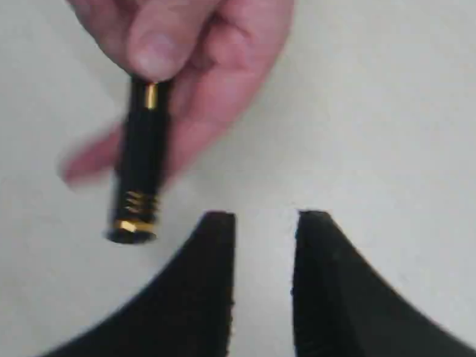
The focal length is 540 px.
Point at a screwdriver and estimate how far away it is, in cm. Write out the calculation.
Pixel: (139, 158)
Endpoints: (119, 158), (163, 164)
Apparent span = sqrt((163 - 119)^2 + (164 - 158)^2) = 44 px
Actual span ≈ 1.5 cm
Distance = focal length * actual span / apparent span = 540 * 1.5 / 44 = 18.4 cm
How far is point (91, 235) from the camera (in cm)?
32.8
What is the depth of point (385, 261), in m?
0.312
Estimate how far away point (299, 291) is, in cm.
10.6
